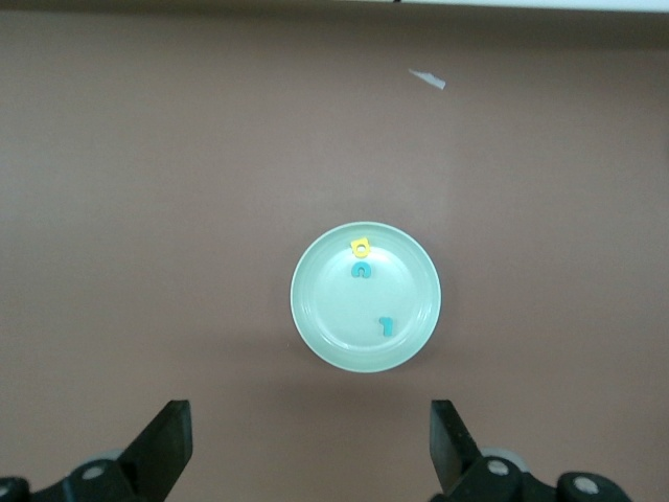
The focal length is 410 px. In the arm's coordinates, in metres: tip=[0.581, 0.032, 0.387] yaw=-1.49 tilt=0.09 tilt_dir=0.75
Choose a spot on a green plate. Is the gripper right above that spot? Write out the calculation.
Green plate: pixel (366, 311)
Spot straight below the gripper: (346, 295)
Error right in the image ≈ 0.026 m
Error up in the image ≈ -0.021 m
Image right, in the arm's axes = (cos(yaw), sin(yaw)) = (cos(-1.49), sin(-1.49)) = (0.081, -0.997)
Image up, in the arm's axes = (-sin(yaw), cos(yaw)) = (0.997, 0.081)
Move = error right × image right + error up × image up = 0.026 × (0.081, -0.997) + (-0.021) × (0.997, 0.081) = (-0.019, -0.028) m
Target = tip + move = (0.581, 0.032) + (-0.019, -0.028) = (0.562, 0.004) m
Distance to move = √((-0.019)² + (-0.028)²) = 0.034 m
Lined up (within 0.02 m)? 0.034 ≥ 0.02, so no
